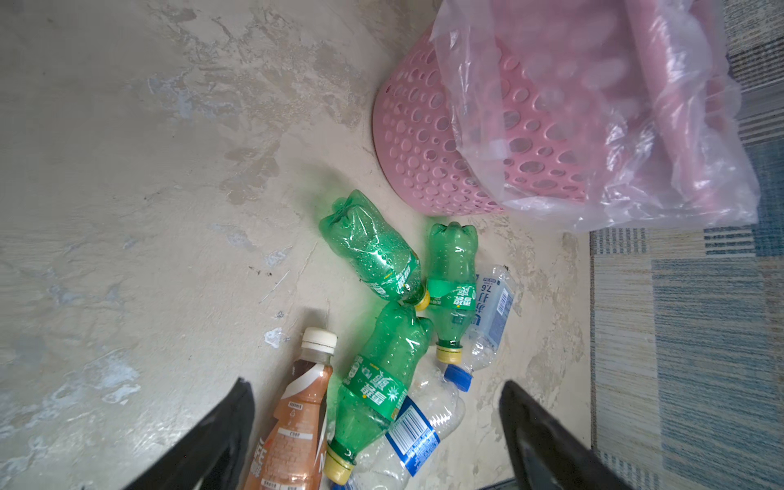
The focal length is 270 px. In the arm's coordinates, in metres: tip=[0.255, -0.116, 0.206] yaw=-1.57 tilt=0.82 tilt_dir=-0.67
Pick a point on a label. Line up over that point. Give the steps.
Label: at (412, 436)
Where the gripper would land: (256, 324)
Gap right in the picture ≈ 0.138 m
Gap up in the picture ≈ -0.106 m
Picture right, in the arm's axes = (cos(yaw), sin(yaw)) = (cos(-1.57), sin(-1.57)) = (0.001, -1.000)
Picture up, in the arm's axes = (-sin(yaw), cos(yaw)) = (1.000, 0.001)
Move = gap right · picture right + gap up · picture up = 0.138 · (0.001, -1.000) + (-0.106) · (1.000, 0.001) = (-0.106, -0.138) m
Target = tip + move = (0.255, -0.116) + (-0.106, -0.138) = (0.149, -0.254) m
Distance to move = √((-0.106)² + (-0.138)²) = 0.174 m
Already lined up (within 0.02 m)? 0.174 ≥ 0.02, so no
